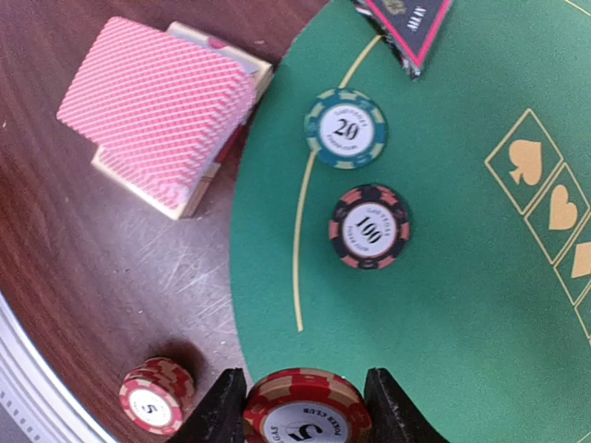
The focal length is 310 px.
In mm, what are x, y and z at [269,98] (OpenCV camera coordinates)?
(-17, -65, 159)

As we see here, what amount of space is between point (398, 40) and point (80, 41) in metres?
0.213

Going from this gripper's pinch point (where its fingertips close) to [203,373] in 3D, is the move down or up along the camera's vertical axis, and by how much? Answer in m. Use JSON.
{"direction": "down", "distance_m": 0.041}

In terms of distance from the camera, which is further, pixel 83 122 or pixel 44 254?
pixel 44 254

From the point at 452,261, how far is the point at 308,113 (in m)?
0.113

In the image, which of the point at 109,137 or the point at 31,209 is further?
the point at 31,209

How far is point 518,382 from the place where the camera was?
0.544 ft

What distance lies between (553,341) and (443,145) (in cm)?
16.6

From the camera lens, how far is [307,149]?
0.526ft

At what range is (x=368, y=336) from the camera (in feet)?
0.544

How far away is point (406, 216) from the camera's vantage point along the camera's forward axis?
0.524 ft

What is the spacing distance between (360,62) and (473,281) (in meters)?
0.141

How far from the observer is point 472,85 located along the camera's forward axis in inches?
6.10

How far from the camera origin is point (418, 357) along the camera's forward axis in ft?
0.544

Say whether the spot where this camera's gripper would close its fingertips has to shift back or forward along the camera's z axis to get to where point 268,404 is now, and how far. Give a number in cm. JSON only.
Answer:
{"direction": "back", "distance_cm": 1.8}

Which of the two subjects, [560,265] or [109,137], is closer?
[109,137]

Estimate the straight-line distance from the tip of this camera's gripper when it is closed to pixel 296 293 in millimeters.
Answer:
75

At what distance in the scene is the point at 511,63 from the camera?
0.501 ft

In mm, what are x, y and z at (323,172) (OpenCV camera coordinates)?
(12, -24, 161)

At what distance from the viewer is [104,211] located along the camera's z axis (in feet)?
0.550

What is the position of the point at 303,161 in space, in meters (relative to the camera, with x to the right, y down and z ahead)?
(0.002, -0.030, 0.161)

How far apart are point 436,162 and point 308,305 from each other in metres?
0.105

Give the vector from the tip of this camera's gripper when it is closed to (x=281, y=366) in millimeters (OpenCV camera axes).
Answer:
(-13, 31, 76)

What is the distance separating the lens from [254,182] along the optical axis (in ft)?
0.531

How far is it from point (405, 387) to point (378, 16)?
0.716ft
